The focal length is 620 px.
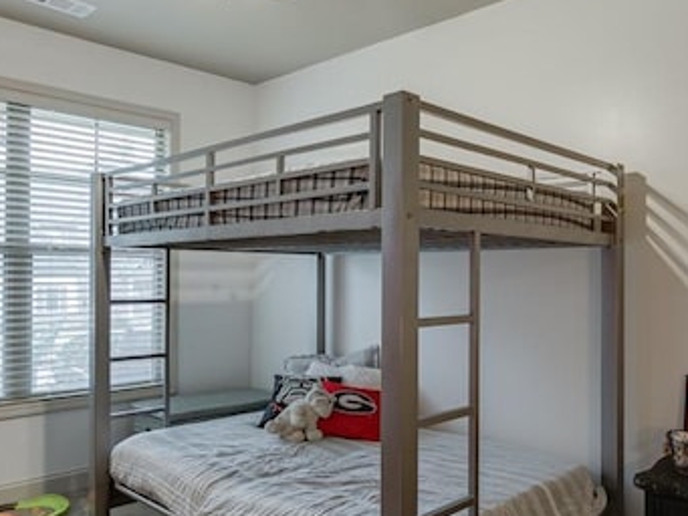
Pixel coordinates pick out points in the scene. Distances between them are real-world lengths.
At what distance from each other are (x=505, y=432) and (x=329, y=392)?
2.96 ft

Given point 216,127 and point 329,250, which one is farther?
point 216,127

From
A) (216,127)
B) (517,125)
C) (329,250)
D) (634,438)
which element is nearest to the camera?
(634,438)

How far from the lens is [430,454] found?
2.73m

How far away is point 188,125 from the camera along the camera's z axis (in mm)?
4285

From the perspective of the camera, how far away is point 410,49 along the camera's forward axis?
3.57m

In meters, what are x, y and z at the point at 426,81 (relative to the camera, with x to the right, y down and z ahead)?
(0.47, -0.99, 3.48)

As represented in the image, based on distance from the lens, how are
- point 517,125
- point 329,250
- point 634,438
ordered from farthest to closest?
point 329,250 > point 517,125 > point 634,438

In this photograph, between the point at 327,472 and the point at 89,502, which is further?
the point at 89,502

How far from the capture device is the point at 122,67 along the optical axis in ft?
13.0

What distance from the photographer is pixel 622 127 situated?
2.70m

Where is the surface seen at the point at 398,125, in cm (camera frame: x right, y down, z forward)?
(15, -36, 169)

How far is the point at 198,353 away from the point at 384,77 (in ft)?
7.20

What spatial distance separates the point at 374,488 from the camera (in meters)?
2.27

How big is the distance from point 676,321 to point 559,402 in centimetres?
65

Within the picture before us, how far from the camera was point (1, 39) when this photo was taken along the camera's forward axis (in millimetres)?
3496

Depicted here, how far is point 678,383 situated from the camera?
2476 millimetres

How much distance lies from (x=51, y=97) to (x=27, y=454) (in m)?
2.03

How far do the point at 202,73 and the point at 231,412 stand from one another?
90.5 inches

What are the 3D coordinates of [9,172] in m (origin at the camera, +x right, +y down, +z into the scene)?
(-1.85, -0.47, 3.57)

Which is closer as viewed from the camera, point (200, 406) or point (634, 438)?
point (634, 438)

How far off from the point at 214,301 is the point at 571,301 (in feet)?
8.20

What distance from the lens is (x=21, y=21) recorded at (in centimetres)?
354
